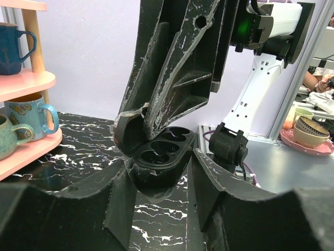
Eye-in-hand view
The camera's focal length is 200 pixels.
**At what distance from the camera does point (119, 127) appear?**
roughly 0.118 meters

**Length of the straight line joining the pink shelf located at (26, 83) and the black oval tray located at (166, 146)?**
roughly 0.475 meters

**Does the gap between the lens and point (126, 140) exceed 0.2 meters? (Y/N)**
N

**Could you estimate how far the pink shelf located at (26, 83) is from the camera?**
roughly 0.459 meters

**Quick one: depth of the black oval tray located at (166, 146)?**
roughly 0.129 meters

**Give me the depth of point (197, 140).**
roughly 0.758 meters

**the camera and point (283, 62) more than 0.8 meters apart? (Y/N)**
N

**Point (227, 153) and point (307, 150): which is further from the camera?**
point (307, 150)

